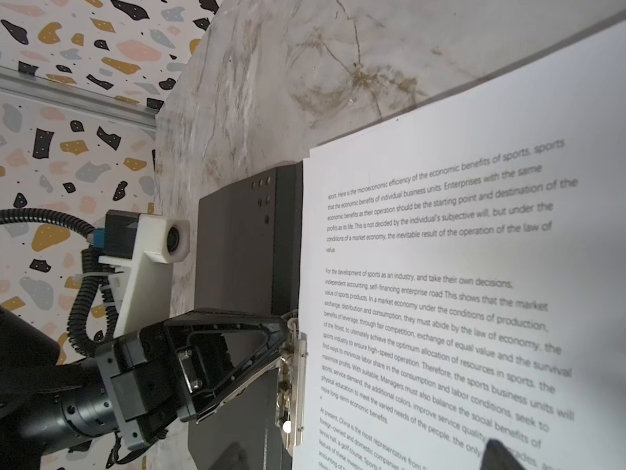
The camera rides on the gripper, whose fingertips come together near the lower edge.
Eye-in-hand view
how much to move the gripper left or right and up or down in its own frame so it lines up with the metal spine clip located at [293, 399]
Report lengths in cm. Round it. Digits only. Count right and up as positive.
(-5, -11)

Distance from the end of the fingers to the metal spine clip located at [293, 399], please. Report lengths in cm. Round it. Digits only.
17

